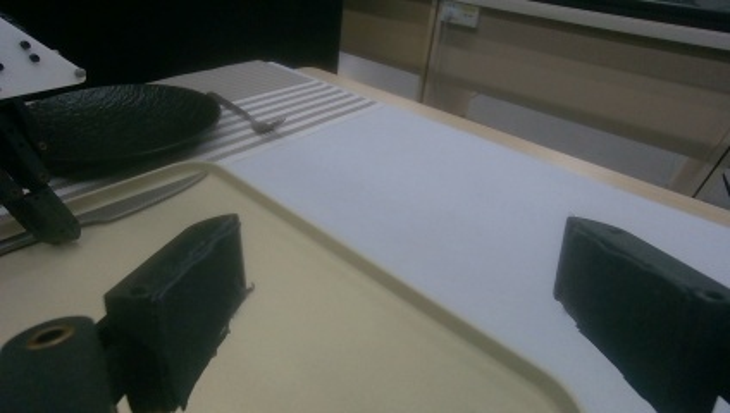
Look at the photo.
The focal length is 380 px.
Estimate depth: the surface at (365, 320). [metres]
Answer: 0.248 m
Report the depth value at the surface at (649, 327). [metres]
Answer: 0.068 m
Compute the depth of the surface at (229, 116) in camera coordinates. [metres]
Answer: 0.472 m
